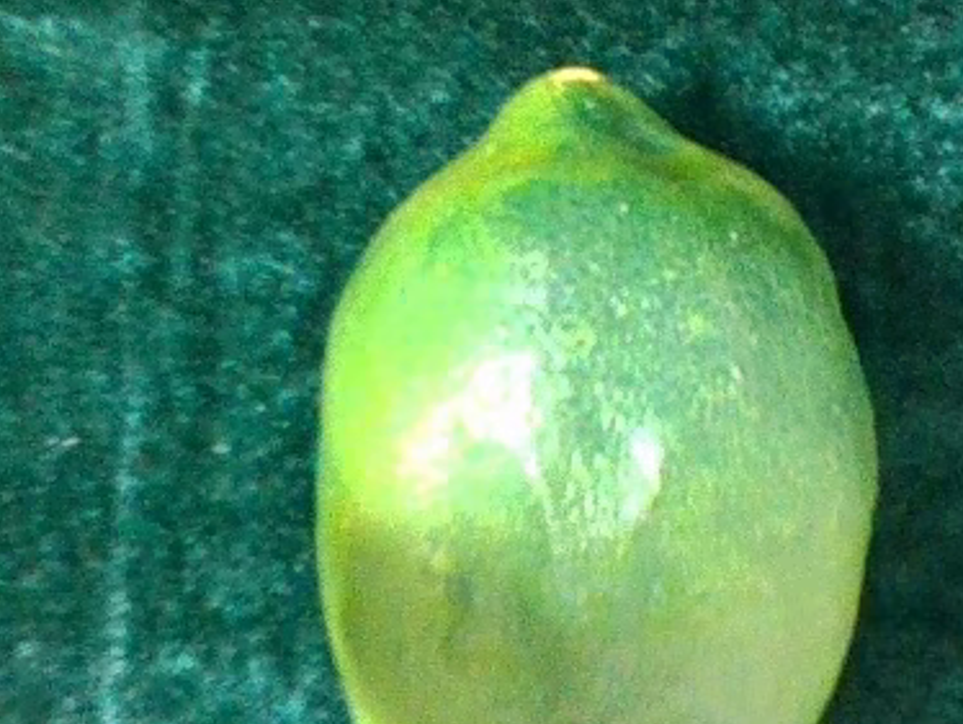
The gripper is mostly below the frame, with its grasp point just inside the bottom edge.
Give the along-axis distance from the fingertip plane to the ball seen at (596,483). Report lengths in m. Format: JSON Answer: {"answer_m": 0.030}
